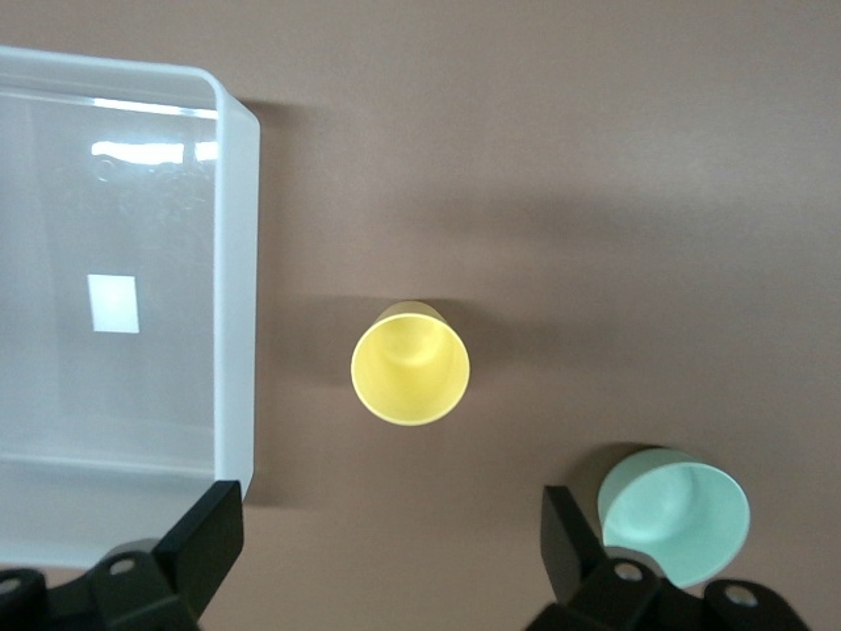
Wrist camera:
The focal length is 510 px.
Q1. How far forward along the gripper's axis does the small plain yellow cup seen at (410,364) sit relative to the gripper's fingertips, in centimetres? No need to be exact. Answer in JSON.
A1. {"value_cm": 25}

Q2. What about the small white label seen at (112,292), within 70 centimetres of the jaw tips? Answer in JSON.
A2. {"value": true}

